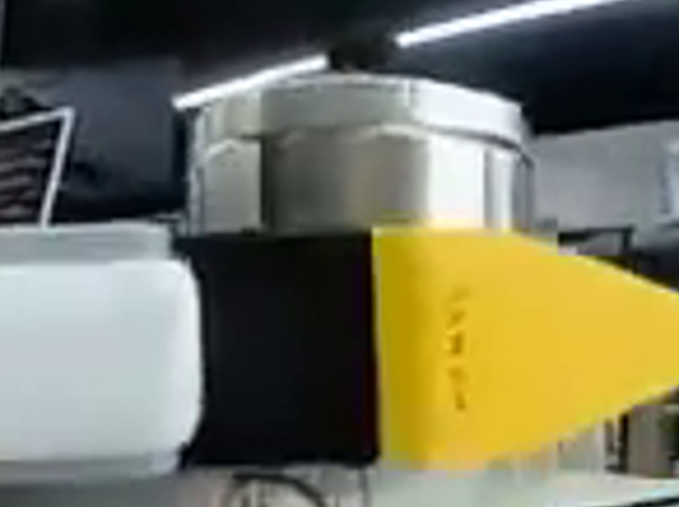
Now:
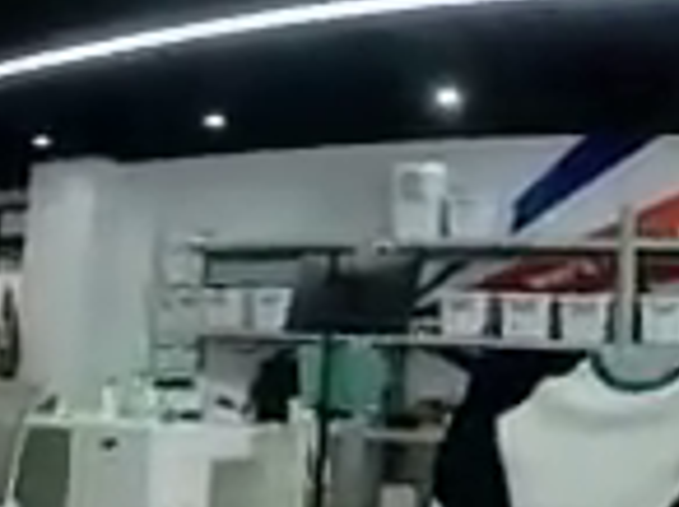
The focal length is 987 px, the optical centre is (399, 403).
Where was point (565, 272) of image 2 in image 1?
out of view
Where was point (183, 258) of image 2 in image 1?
hidden
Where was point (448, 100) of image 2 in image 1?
out of view
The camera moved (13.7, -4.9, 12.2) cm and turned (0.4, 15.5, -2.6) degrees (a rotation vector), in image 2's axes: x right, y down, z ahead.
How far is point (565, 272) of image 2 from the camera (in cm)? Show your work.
Same point in image 1: out of view, so can't triangulate
Depth by eye: about 511.9 cm
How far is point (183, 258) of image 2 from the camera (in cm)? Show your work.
Same point in image 1: hidden, so can't triangulate
Depth by eye: about 560.0 cm
